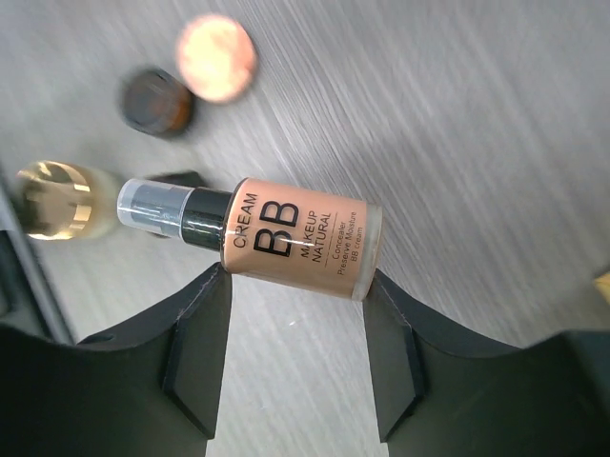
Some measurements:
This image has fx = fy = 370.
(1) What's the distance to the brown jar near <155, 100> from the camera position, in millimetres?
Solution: 257
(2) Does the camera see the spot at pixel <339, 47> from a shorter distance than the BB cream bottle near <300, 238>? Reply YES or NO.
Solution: NO
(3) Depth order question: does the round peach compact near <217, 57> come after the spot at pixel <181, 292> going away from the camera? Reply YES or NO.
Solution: YES
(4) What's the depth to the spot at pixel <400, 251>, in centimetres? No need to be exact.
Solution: 26
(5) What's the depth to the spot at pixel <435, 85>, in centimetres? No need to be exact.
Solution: 25
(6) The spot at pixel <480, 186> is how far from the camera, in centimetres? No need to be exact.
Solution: 25
